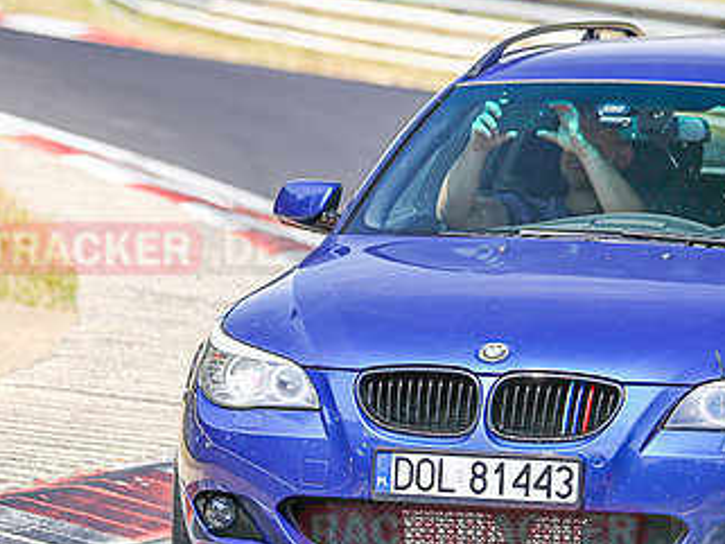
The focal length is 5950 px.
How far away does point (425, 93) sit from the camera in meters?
55.3

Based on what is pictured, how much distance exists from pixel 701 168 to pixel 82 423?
718 cm

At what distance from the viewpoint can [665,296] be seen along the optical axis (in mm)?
16608

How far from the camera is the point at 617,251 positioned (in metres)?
17.6

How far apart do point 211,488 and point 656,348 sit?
1.48 meters

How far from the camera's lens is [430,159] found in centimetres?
1914

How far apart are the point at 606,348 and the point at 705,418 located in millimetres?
330

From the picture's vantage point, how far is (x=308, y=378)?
1635cm

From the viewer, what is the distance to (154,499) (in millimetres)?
22525

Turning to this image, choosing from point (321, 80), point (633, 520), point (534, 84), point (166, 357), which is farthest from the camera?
point (321, 80)

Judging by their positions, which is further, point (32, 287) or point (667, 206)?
point (32, 287)

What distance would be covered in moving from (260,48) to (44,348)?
32193mm

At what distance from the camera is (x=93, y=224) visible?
123ft

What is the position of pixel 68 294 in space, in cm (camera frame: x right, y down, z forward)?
(-163, 13, 3299)

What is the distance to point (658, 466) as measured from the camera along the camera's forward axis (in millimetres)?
15802

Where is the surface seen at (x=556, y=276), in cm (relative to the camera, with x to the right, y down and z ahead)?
(56, 1, 1699)

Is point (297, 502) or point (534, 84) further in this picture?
point (534, 84)

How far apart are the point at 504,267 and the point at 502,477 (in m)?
1.48

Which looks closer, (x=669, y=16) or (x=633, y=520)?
(x=633, y=520)

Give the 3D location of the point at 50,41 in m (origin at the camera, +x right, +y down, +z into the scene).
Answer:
(-3.05, -2.25, 58.33)

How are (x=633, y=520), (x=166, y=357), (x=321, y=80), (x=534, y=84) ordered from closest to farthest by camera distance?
(x=633, y=520)
(x=534, y=84)
(x=166, y=357)
(x=321, y=80)

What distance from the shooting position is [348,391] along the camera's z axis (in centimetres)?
1621

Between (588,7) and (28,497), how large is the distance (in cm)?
3547
